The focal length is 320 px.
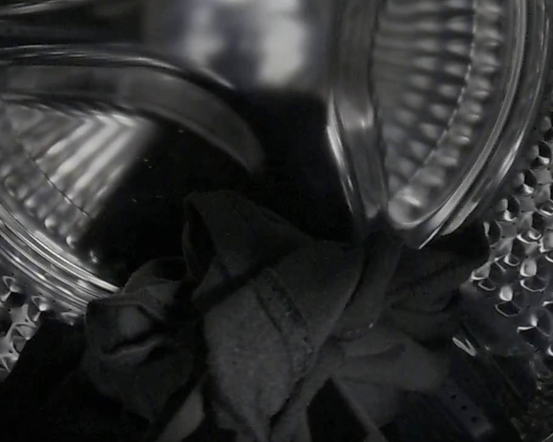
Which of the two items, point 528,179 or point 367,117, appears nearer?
point 367,117

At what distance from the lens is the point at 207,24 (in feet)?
0.483

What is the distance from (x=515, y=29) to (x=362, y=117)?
19.5 centimetres

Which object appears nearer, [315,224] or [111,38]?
[111,38]

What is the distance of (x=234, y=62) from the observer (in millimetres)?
162

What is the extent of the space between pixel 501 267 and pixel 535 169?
91 millimetres

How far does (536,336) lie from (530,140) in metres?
0.168

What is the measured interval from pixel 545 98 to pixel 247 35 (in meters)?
0.266

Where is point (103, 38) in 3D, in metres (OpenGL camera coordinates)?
(-0.097, 0.099, -0.143)

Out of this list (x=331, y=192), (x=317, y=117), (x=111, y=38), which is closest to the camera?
(x=111, y=38)

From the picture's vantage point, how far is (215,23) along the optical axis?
14.7 cm

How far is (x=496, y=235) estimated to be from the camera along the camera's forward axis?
0.257 metres

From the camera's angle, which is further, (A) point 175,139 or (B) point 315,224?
(B) point 315,224

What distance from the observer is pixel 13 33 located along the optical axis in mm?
132

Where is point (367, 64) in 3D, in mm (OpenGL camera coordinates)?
(57, 94, -175)

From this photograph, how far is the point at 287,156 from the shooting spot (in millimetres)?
202

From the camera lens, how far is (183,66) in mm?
160

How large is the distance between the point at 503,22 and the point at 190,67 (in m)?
0.278

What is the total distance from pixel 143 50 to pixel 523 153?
0.320 m

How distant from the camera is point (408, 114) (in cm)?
22.5

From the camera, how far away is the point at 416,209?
0.278 meters

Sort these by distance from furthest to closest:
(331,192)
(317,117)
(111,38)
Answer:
(331,192)
(317,117)
(111,38)

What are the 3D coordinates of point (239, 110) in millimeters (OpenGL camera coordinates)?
(-22, 65, -178)
